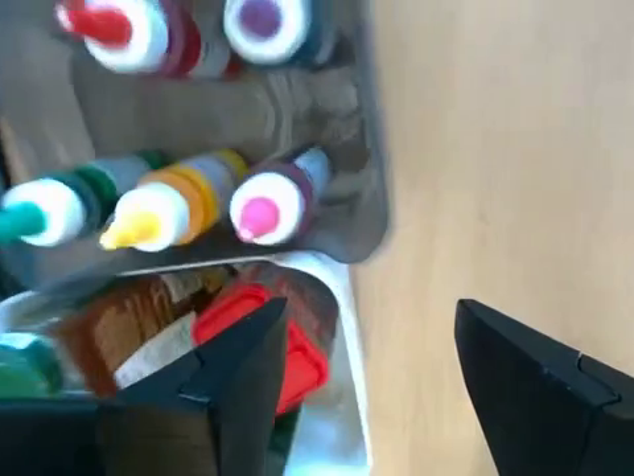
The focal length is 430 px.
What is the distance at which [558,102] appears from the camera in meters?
0.227

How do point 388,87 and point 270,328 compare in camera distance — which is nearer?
point 270,328

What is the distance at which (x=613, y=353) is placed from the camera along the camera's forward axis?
0.888 feet

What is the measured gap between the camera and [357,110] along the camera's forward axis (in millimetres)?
245

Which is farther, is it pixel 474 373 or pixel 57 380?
pixel 57 380

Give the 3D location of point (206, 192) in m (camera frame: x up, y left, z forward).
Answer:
(0.021, 0.050, 0.197)

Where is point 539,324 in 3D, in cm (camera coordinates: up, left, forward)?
(-5.6, -14.5, 27.1)

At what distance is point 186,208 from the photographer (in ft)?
0.591

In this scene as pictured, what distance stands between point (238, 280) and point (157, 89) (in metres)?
0.132

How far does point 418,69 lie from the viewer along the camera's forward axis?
0.233 meters

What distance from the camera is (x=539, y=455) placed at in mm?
69

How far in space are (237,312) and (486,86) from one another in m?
0.178

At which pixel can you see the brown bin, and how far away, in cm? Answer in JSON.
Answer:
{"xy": [348, 158], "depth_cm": 25.5}

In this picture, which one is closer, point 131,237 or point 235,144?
point 131,237

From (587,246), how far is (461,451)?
17.6 centimetres

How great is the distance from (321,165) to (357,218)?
2.26 inches

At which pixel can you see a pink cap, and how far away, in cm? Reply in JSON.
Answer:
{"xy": [264, 210], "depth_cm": 16.5}

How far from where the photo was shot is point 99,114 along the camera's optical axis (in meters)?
0.268

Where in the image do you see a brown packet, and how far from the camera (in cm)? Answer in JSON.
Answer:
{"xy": [131, 329], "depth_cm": 21.0}

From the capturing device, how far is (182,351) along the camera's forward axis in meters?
0.232
